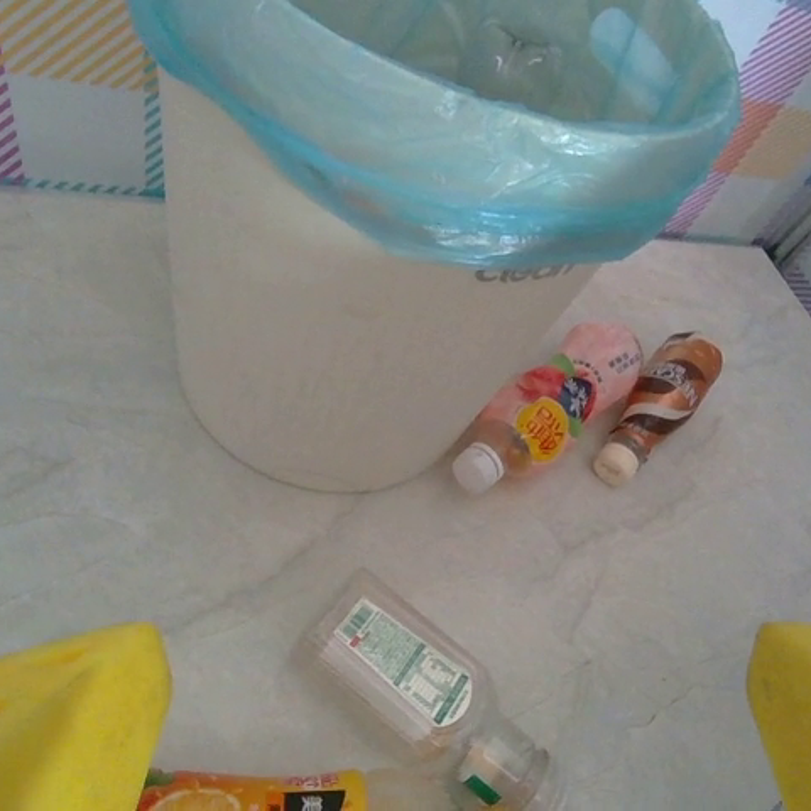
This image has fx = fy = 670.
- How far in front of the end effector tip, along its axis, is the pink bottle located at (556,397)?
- 14.2 in
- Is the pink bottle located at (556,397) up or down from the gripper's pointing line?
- Down
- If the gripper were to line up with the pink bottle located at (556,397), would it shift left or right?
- Right
